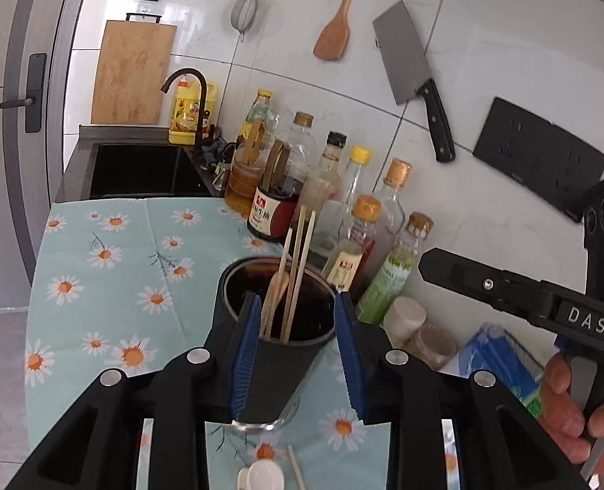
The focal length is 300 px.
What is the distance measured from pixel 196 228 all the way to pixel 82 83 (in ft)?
2.409

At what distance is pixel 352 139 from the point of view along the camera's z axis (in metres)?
0.514

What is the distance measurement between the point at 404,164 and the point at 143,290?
0.417 m

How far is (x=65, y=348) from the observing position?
0.261 m

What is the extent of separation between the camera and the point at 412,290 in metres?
0.438

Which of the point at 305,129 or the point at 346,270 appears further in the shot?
the point at 305,129

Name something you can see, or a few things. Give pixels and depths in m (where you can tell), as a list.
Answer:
- black sink [140,171]: 0.910 m
- daisy tablecloth [106,272]: 0.388 m
- dark utensil holder [279,339]
- wooden spatula [336,32]: 0.490 m
- cleaver [413,71]: 0.373 m
- cutting board [133,73]: 0.742 m

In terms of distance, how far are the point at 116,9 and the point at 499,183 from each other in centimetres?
111.9

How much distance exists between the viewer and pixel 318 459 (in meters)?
0.265

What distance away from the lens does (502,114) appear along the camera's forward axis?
286 mm

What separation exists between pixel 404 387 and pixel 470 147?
377 millimetres

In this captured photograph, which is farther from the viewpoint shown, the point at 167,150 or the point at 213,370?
the point at 167,150

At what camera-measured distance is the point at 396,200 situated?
412mm

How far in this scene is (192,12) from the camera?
0.723m

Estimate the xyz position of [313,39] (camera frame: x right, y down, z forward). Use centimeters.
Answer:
(2.8, -47.3, 56.3)

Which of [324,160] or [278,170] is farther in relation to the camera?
[278,170]

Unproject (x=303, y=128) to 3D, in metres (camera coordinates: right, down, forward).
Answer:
(0.003, -0.216, 0.523)

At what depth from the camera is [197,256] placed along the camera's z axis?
1.630 ft
